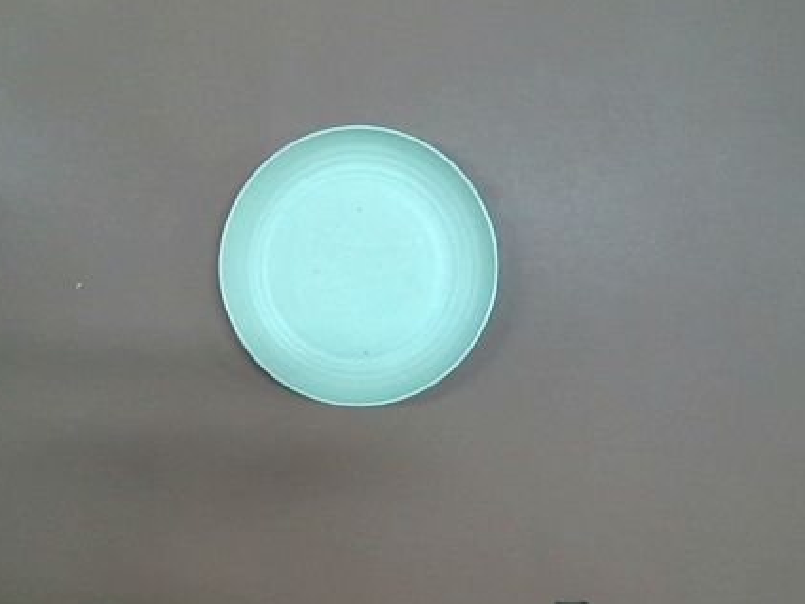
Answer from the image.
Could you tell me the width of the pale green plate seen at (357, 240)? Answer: 22.4 cm.
